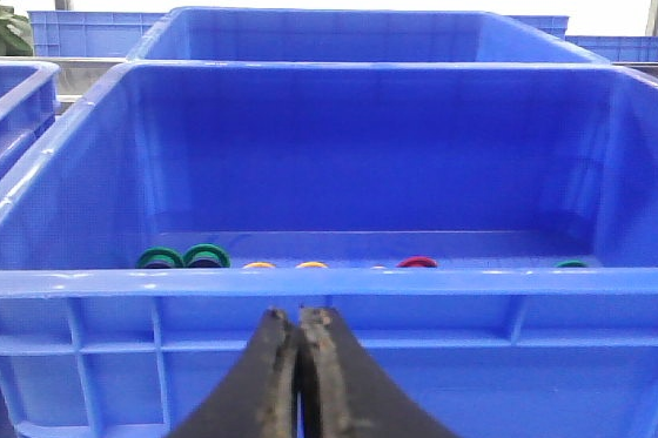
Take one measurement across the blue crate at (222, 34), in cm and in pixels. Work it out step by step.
Real span ≈ 42.3 cm
Edges: (147, 33), (556, 38)
Span in the image = √((556 − 147)² + (38 − 33)²) = 409 px
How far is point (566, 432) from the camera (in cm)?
24.8
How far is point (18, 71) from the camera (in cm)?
45.6
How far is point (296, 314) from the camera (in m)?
0.200
